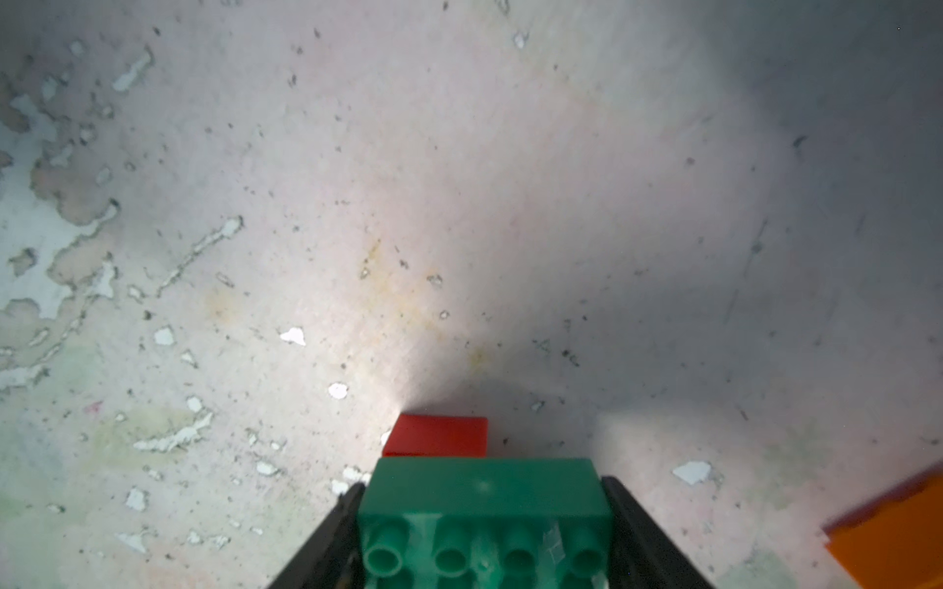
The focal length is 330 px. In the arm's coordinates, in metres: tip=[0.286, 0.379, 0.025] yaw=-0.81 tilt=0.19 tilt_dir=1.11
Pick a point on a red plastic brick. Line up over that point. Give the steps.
Red plastic brick: at (438, 436)
Going straight down, the gripper lands at: (477, 491)
Gap right in the image ≈ -0.013 m
Gap up in the image ≈ 0.011 m
Image right, in the arm's axes = (cos(yaw), sin(yaw)) = (cos(-0.81), sin(-0.81)) = (0.689, -0.724)
Image up, in the arm's axes = (-sin(yaw), cos(yaw)) = (0.724, 0.689)
Move = gap right × image right + gap up × image up = -0.013 × (0.689, -0.724) + 0.011 × (0.724, 0.689) = (-0.001, 0.017) m
Goal = tip + move = (0.286, 0.379) + (-0.001, 0.017) = (0.285, 0.396) m
Distance to move = √((-0.001)² + 0.017²) = 0.017 m
Lined up before the move (within 0.02 m)? 0.017 < 0.02, so yes
